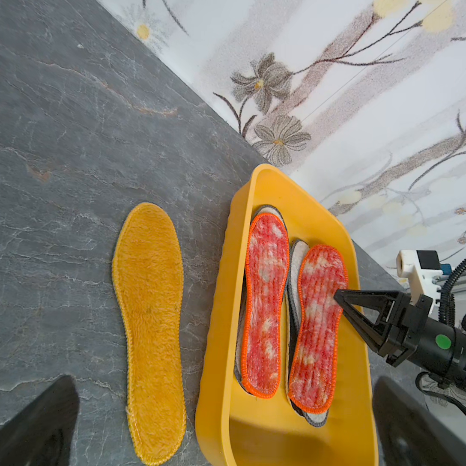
<question>If this image were split down the middle into two tiles, which tile would lack the yellow insole at column 148, row 270, right or left?
Options: right | left</question>
<answer>right</answer>
<question>Suppose the arm on whichever side of the frame is closer handles the yellow insole at column 148, row 270. Is that the right-side arm?
Options: yes | no</question>
<answer>no</answer>
<question>After a horizontal flip of this photo, the gripper would be on which side of the red insole at column 322, row 277: right or left?
Options: left | right</question>
<answer>right</answer>
